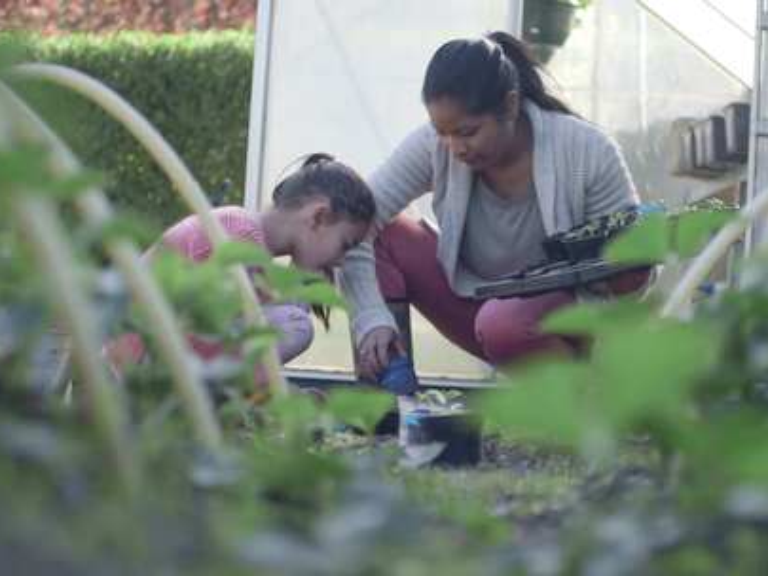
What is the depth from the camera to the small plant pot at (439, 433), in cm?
592.4
